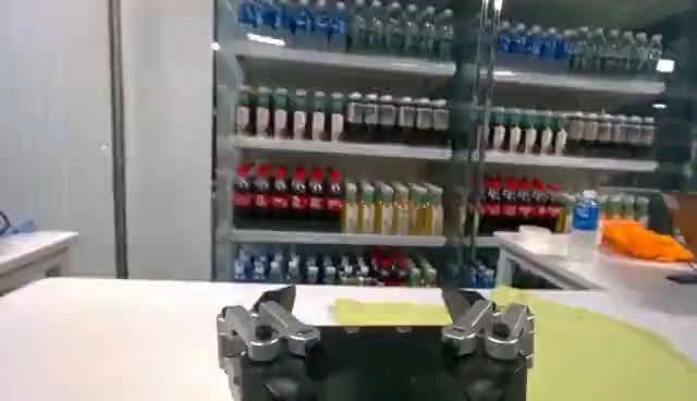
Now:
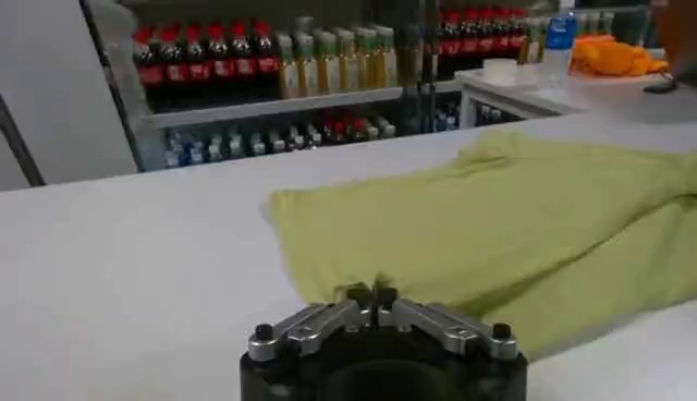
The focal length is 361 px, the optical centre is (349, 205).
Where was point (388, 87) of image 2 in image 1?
[433, 236]
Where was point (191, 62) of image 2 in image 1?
[274, 194]
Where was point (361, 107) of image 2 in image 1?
[407, 249]
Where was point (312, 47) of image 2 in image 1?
[372, 195]
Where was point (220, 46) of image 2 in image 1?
[300, 185]
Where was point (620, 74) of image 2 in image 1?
[649, 258]
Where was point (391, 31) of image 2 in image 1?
[440, 190]
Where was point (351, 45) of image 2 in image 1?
[404, 197]
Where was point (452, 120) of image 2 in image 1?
[490, 272]
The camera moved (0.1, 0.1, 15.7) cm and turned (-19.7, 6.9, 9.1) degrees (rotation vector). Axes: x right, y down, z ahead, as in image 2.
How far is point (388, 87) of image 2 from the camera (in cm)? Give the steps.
Same point in image 1: (433, 236)
Lens distortion: small
Without the rotation = (433, 236) rotated by (19.7, -6.9, -9.1) degrees = (384, 100)
Parallax in y = 100 - 87 = 13 px
Pixels from centre = 100 - 205 = -105 px
Depth = (focal length * move down - pixels from centre * move ahead) / parallax = (361 * 0.1 - (-105) * 15.7) / 13 = (36.1 - (-1648.5)) / 13 = 1684.6 / 13 = 129.6 cm
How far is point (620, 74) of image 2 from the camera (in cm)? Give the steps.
Same point in image 1: (649, 258)
Lens distortion: small
Without the rotation = (649, 258) rotated by (19.7, -6.9, -9.1) degrees = (584, 91)
Parallax in x = 584 - 620 = -36 px
Pixels from centre = 584 - 349 = 235 px
Depth = (focal length * move right - pixels from centre * move ahead) / parallax = (361 * 0.1 - 235 * 15.7) / (-36) = (36.1 - 3689.5) / (-36) = -3653.4 / (-36) = 101.5 cm
